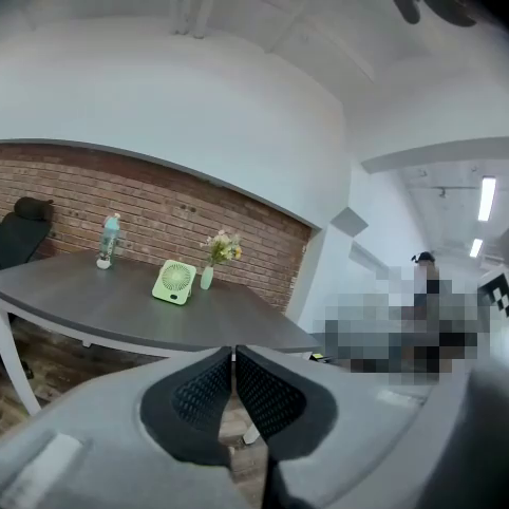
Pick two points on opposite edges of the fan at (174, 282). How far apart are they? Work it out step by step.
True span: about 13.9 cm
Edges: (157, 277), (191, 287)
Span in the image = sqrt((191 - 157)^2 + (287 - 277)^2) = 35 px
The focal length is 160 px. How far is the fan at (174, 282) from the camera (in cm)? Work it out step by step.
Depth = focal length * true span / span in the image = 160 * 13.9 / 35 = 63.5 cm
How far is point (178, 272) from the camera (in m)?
0.611
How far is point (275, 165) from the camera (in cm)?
105.8
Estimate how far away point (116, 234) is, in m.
0.706
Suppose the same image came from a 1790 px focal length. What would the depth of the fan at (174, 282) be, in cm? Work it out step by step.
Depth = focal length * true span / span in the image = 1790 * 13.9 / 35 = 710.9 cm
